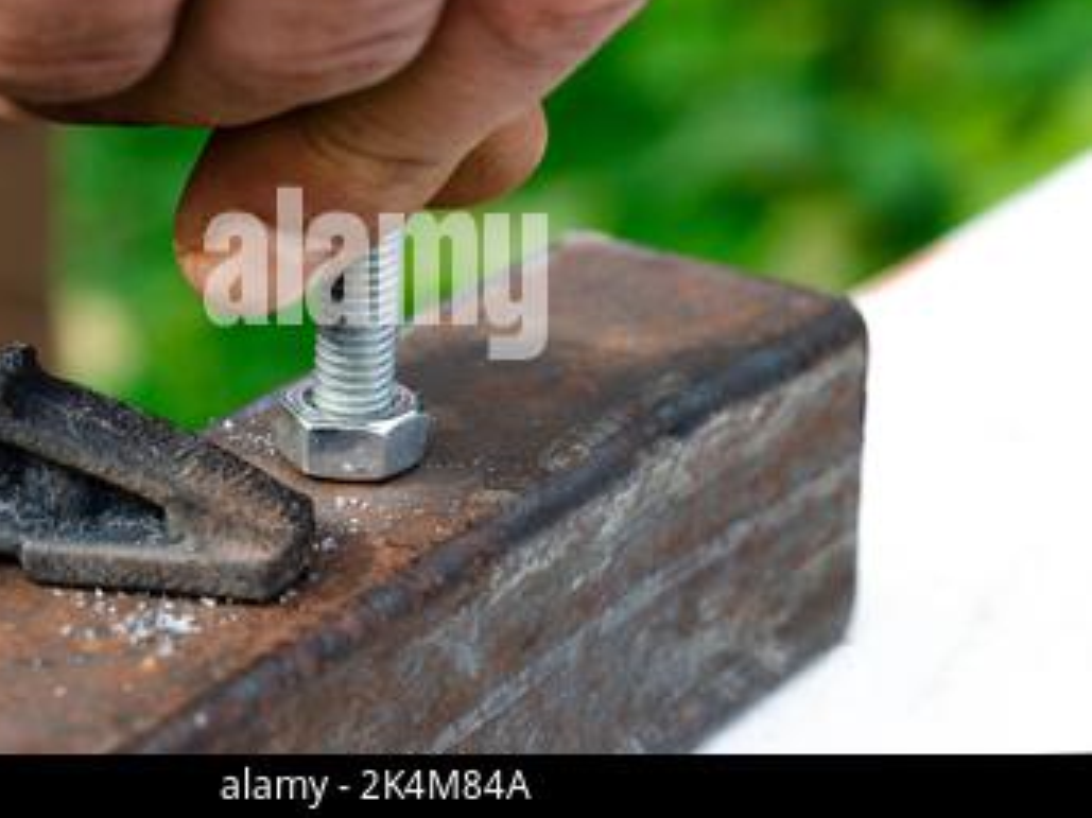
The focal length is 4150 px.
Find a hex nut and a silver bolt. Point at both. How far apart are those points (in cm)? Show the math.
Hex nut: pixel (351, 437), depth ≈ 40.4 cm
Silver bolt: pixel (358, 383), depth ≈ 40.4 cm
Offset across the image ≈ 0.5 cm
Depth offset = 40.4 - 40.4 = 0.0 cm
Straight-line distance = √(offset across the image² + depth offset²) = √(0.5² + 0.0²) = 0.5 cm
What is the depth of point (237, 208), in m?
0.36
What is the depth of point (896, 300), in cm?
52.9
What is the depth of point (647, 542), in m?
0.42
